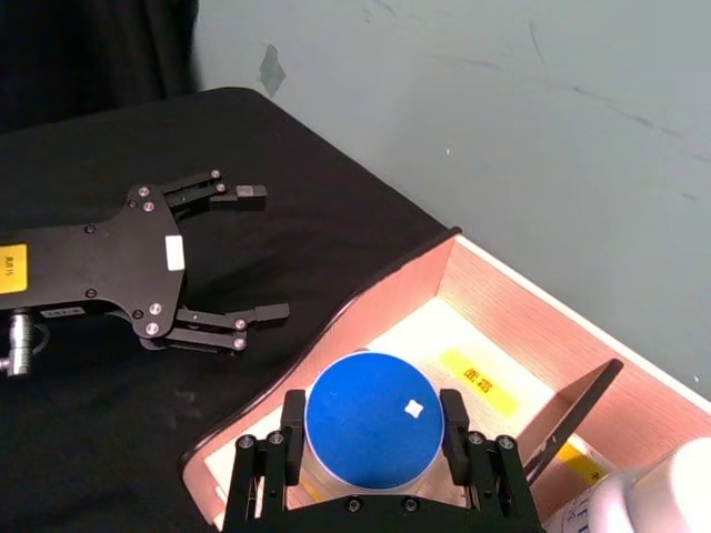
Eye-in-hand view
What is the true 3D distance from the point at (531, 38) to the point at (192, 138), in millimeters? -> 430 millimeters.
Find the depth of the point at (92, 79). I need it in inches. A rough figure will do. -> 31 inches.
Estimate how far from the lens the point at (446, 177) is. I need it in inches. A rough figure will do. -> 19 inches.
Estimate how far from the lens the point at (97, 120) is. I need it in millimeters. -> 598 millimeters.
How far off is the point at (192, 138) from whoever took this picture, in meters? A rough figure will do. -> 0.58 meters.
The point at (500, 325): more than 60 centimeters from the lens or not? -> No.
